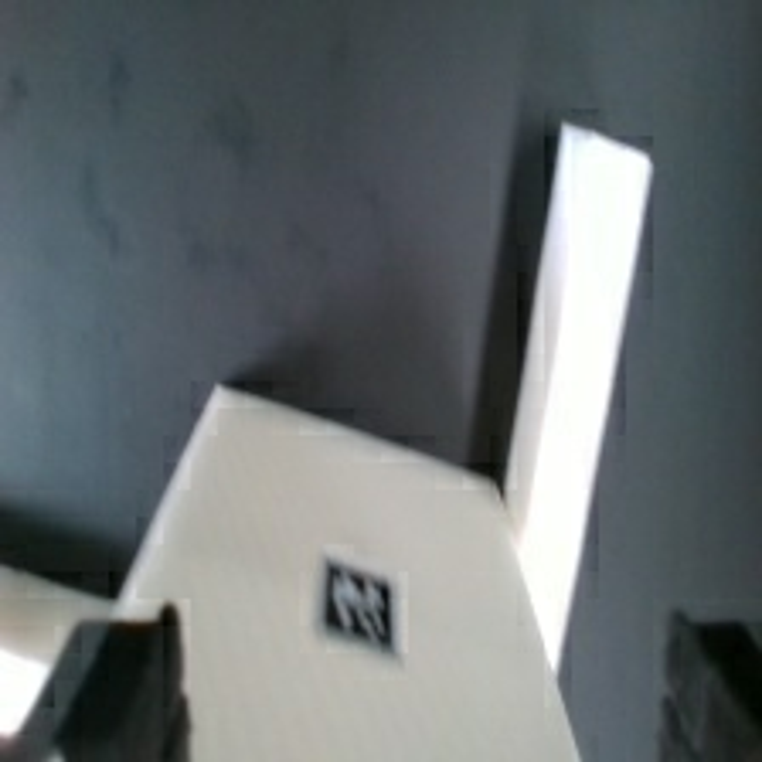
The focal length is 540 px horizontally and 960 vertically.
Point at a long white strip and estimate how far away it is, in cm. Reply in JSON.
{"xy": [600, 195], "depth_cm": 18.5}
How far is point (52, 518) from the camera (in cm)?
23.0
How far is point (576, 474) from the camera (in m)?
0.200
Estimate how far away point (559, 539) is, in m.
0.205
